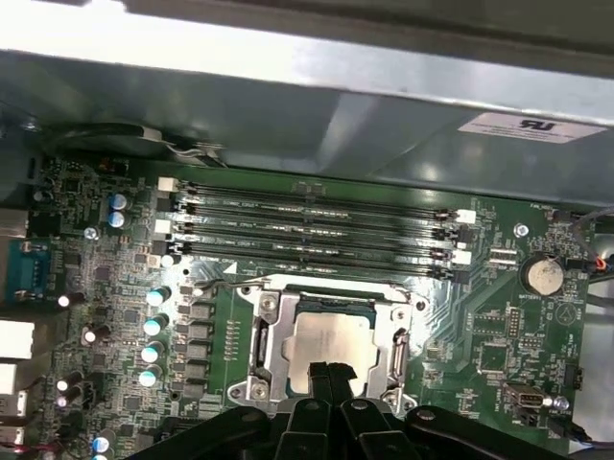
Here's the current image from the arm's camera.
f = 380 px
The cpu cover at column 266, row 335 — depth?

0.198 m

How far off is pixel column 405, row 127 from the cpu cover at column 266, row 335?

0.131 m

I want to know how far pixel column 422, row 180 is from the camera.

0.188 m

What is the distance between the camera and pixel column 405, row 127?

0.109 m

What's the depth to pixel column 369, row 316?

0.199 m

